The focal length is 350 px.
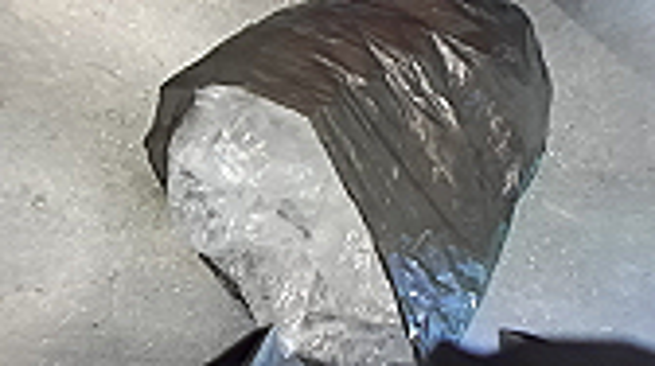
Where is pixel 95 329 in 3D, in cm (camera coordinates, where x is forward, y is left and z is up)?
(32.5, 21.3, -13.5)

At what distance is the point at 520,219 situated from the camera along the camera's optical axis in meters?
0.600

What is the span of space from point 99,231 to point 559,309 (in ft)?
2.494

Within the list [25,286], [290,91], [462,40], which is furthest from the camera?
[25,286]

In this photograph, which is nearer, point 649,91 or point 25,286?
point 25,286

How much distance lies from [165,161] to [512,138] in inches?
9.76

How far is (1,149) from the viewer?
0.293 metres

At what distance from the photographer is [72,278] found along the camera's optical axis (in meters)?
0.316

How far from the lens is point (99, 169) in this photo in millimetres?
323

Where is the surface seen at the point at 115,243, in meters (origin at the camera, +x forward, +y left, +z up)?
(0.330, 0.198, -0.056)

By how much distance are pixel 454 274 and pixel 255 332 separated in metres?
0.124

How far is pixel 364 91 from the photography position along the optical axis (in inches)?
6.54

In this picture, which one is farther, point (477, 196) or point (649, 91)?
point (649, 91)

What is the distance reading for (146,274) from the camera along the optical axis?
1.124 feet

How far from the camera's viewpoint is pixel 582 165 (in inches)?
27.13

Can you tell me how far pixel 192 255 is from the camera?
361 mm

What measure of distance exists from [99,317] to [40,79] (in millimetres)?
217

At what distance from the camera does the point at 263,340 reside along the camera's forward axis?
112mm

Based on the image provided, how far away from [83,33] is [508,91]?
0.357 metres

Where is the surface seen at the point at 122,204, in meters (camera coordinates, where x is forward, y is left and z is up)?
(0.332, 0.192, -0.020)

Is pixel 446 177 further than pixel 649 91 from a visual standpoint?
No

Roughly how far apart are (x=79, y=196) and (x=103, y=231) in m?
0.037

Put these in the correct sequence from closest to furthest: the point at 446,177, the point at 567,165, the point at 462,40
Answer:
the point at 446,177 < the point at 462,40 < the point at 567,165
